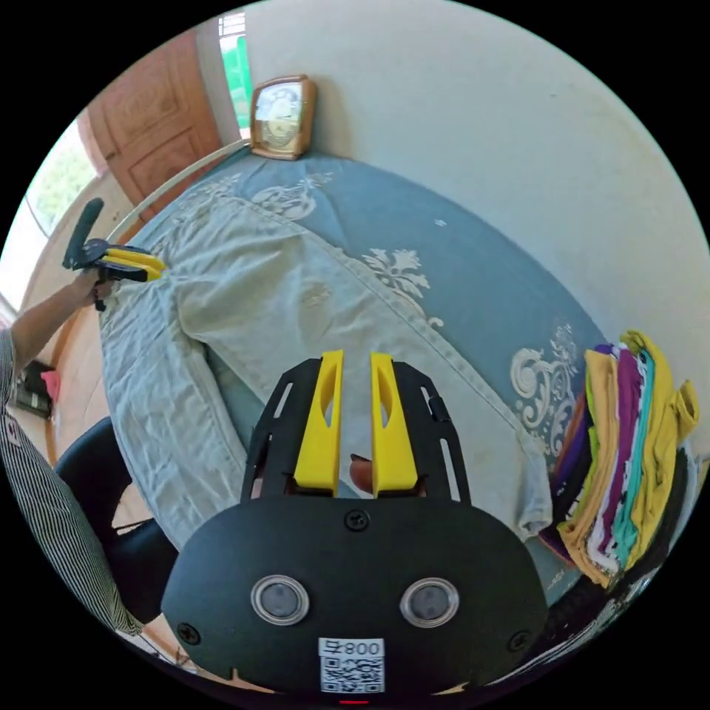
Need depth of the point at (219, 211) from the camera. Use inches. 16.7 inches.
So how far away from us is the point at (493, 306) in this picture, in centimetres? 32.8 centimetres.
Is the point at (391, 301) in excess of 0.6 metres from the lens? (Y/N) N.
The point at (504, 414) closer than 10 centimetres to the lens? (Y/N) N.
